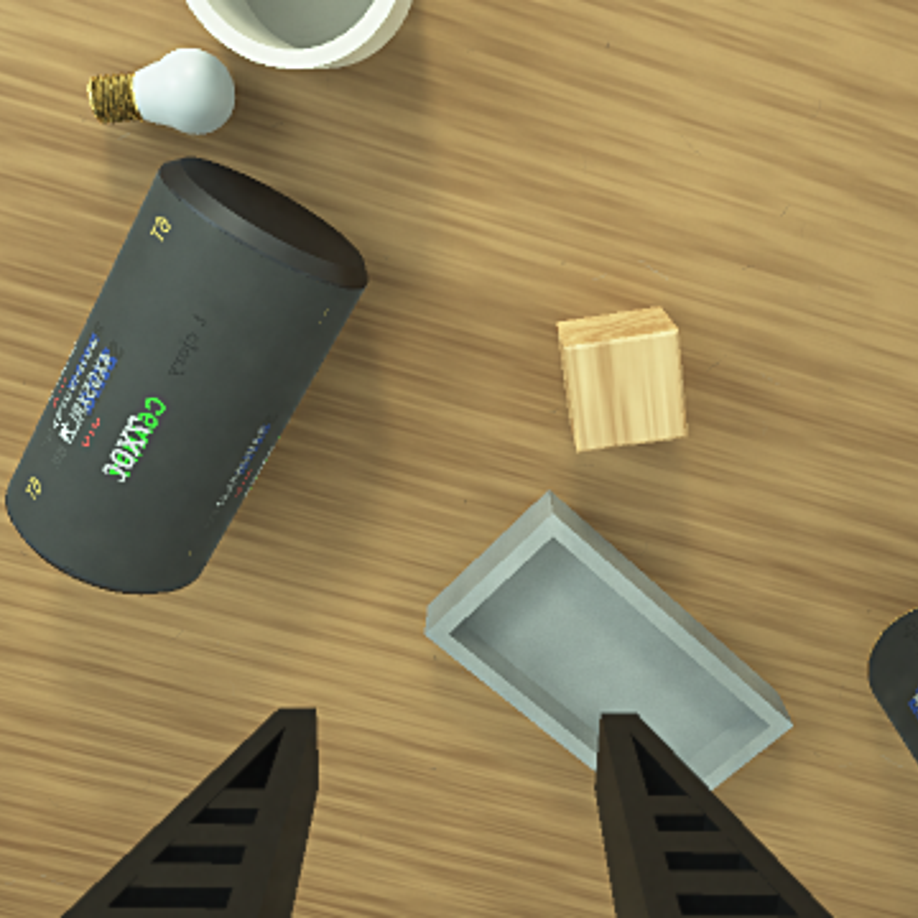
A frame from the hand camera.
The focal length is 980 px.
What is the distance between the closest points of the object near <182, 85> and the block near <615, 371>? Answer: 12.0cm
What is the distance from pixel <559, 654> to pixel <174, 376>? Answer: 17.9cm
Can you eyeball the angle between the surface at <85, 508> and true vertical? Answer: 82 deg
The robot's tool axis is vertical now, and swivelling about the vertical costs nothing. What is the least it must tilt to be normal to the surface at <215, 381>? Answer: 19 deg
